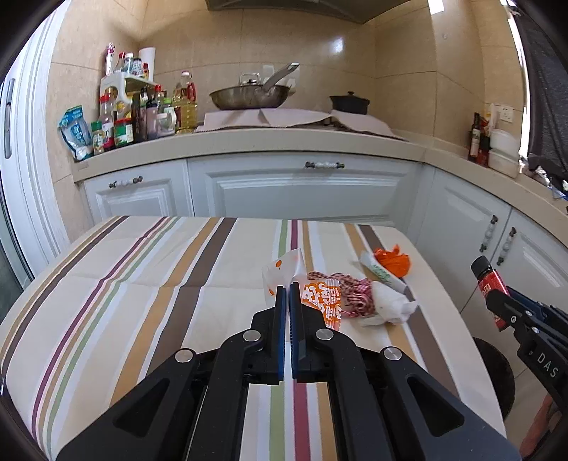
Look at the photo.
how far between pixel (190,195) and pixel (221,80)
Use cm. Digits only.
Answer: 71.6
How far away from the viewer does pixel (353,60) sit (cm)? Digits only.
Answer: 87.6
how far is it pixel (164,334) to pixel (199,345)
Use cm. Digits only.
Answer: 4.6
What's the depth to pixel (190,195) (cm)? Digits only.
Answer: 57.6
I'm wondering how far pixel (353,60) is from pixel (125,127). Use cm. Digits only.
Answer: 116.3
